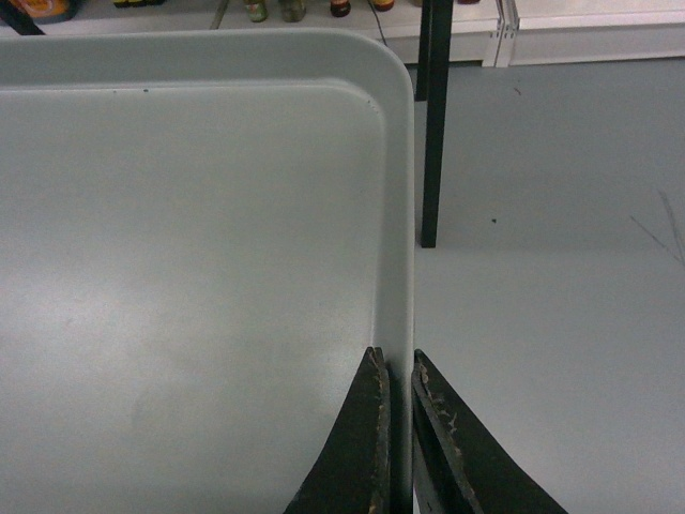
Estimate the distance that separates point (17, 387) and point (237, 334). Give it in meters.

Approximately 0.062 m

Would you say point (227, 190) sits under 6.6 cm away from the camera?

No

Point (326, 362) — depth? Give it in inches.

Approximately 4.2 in

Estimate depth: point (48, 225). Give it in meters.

Approximately 0.134 m

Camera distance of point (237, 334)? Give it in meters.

Approximately 0.110 m

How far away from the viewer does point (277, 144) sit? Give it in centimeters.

Approximately 14.2 cm

